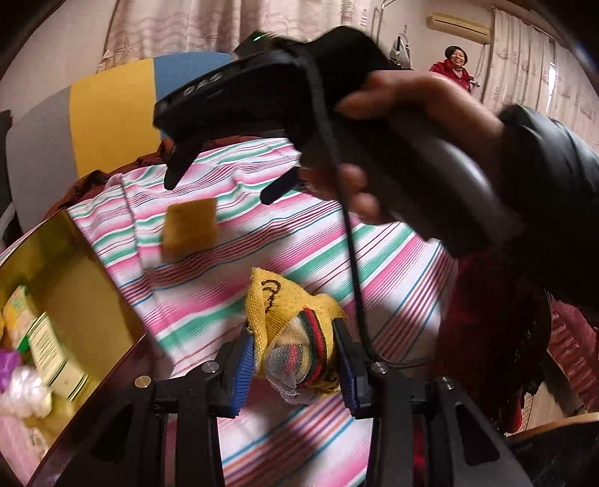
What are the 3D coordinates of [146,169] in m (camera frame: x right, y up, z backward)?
(-0.287, 0.177, -0.354)

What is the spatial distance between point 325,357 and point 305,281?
0.13 meters

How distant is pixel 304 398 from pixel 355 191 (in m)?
0.10

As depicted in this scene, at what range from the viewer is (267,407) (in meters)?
0.13

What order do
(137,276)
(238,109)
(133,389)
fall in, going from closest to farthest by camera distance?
(133,389)
(238,109)
(137,276)

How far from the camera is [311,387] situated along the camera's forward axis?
0.316 ft

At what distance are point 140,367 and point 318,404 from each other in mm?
116

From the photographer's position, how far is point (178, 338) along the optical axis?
0.15m

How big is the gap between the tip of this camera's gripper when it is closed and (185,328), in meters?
0.09

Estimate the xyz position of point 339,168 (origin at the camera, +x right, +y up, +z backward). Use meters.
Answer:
(0.021, 0.044, -0.101)

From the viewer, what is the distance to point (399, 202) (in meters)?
0.09

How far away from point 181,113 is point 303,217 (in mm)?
221

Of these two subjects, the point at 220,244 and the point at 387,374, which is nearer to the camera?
the point at 387,374

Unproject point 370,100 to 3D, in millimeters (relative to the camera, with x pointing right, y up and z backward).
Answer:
(32, 68, -76)

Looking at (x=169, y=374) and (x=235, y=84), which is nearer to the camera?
(x=235, y=84)

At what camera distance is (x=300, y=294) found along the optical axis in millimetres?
119

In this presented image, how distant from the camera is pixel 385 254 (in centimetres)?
25.9

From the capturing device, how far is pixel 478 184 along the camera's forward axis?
0.07 meters

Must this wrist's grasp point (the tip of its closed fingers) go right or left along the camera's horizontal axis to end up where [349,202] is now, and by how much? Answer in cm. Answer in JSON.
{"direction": "right", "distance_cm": 2.6}

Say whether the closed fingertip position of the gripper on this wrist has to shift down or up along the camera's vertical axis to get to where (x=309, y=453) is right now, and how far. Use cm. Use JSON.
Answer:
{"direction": "down", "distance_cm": 8.8}

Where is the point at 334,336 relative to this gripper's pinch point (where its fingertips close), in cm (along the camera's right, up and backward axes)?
(1.9, 0.0, 3.0)

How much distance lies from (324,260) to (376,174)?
0.15 m

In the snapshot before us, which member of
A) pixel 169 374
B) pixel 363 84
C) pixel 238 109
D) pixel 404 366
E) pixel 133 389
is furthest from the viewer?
pixel 404 366

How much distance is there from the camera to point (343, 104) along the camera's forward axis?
83 mm

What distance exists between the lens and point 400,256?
25.9 centimetres

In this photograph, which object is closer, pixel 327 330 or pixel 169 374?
pixel 327 330

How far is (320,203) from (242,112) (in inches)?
9.46
